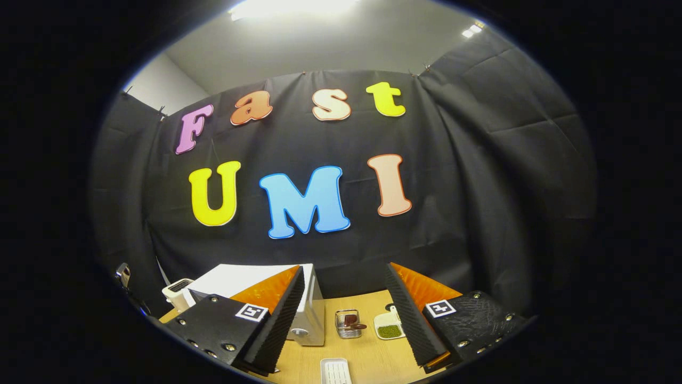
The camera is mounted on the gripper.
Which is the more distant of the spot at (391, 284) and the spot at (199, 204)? the spot at (199, 204)
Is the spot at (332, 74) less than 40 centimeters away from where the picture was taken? no
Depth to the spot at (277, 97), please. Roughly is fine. 68 centimeters
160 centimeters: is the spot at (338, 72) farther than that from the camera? no
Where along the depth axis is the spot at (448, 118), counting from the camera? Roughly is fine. 65 centimeters
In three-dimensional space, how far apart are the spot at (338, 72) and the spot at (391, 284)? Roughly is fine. 111 centimeters
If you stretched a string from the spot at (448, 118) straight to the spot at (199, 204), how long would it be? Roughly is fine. 128 centimeters
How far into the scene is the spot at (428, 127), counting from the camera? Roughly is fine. 74 centimeters
